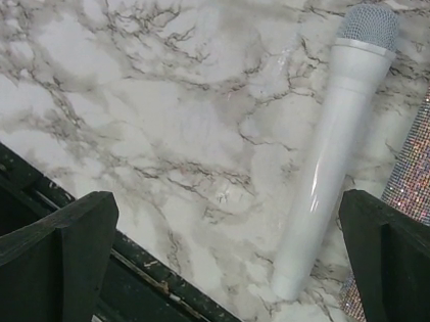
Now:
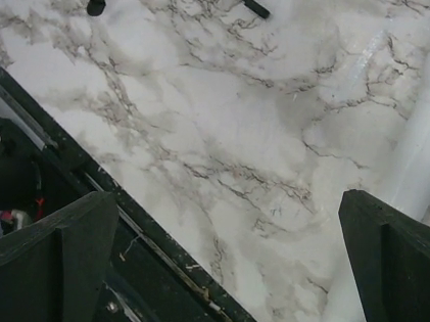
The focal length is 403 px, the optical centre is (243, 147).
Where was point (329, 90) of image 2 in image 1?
[257, 87]
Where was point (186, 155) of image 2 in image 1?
[136, 160]
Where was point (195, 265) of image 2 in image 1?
[153, 261]
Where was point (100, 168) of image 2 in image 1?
[52, 183]
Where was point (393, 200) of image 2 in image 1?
[318, 171]
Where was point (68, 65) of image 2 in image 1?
[12, 88]
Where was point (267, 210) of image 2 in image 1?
[214, 198]
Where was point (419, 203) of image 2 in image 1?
[338, 173]
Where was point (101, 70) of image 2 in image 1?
[46, 89]
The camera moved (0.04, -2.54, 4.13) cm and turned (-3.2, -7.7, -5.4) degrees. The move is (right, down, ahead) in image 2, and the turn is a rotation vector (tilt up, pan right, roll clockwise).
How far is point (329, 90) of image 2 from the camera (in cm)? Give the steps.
Match in image 1: (257, 87)
Lens distortion: small
Corrected for the turn = (257, 87) rotated by (3.2, 7.7, 5.4) degrees = (319, 67)
Parallax in y = 67 − 90 = -23 px
Pixels from centre = 67 − 147 = -80 px
Depth = (focal length × move down − pixels from centre × move ahead) / parallax = (403 × (-2.54) − (-80) × 4.13) / (-23) = (-1023.62 − (-330.4)) / (-23) = -693.22 / (-23) = 30.1 cm
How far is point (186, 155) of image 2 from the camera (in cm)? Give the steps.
Match in image 1: (136, 160)
Lens distortion: small
Corrected for the turn = (136, 160) rotated by (3.2, 7.7, 5.4) degrees = (193, 130)
Parallax in y = 130 − 155 = -25 px
Pixels from centre = 130 − 147 = -17 px
Depth = (focal length × move down − pixels from centre × move ahead) / parallax = (403 × (-2.54) − (-17) × 4.13) / (-25) = (-1023.62 − (-70.21)) / (-25) = -953.41 / (-25) = 38.1 cm
